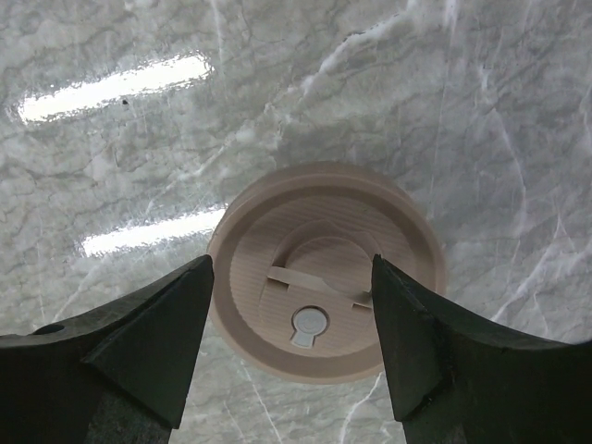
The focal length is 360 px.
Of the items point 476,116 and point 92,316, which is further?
point 476,116

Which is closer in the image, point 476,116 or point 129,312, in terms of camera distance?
point 129,312

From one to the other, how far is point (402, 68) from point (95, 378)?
0.151 m

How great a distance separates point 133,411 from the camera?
82 mm

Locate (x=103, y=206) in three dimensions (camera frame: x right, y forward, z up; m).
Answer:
(-0.098, 0.178, 0.007)

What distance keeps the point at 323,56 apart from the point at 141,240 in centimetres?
12.4

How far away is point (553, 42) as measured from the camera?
0.148 metres

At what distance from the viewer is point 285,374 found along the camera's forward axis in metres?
0.185

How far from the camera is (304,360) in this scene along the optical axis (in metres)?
0.186

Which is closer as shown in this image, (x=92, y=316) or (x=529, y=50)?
(x=92, y=316)

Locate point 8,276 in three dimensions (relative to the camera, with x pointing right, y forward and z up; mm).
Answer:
(-158, 193, -30)

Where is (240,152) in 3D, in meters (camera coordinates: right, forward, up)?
(-0.029, 0.167, 0.031)

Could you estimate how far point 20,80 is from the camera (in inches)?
6.16

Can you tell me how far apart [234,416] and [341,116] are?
19.4 cm

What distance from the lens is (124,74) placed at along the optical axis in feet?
0.508

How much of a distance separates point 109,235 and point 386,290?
0.465 ft

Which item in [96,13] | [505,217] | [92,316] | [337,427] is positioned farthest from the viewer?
[337,427]

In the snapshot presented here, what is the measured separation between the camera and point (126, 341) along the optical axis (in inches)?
3.11

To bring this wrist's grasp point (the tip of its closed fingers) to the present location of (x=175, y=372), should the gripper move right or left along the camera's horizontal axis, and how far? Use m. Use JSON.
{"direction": "left", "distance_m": 0.033}

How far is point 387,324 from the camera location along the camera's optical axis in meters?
0.117

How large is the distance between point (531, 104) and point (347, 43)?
0.085 metres

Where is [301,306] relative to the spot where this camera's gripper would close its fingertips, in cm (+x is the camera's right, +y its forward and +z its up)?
(0.4, 2.3, -2.3)

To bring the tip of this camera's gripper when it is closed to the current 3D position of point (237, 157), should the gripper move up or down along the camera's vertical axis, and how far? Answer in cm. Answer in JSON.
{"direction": "up", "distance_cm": 4.7}

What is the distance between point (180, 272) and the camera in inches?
4.80

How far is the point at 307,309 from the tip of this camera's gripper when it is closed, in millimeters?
34

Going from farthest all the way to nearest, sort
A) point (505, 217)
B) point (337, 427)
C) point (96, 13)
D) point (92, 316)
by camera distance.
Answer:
point (337, 427) > point (505, 217) > point (96, 13) > point (92, 316)

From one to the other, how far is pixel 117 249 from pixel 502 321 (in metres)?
0.211
